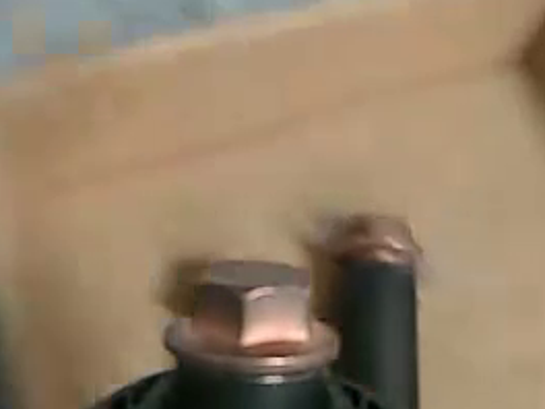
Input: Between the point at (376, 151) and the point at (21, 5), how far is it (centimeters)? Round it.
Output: Approximately 11 cm
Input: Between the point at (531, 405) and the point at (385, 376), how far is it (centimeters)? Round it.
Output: Approximately 4 cm
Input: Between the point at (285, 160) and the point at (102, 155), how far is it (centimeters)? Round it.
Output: Approximately 5 cm
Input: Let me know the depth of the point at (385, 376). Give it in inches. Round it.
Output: Approximately 8 in
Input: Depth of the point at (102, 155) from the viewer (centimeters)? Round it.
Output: Approximately 23 cm
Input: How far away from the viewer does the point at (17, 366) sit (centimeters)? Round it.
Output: Approximately 17 cm
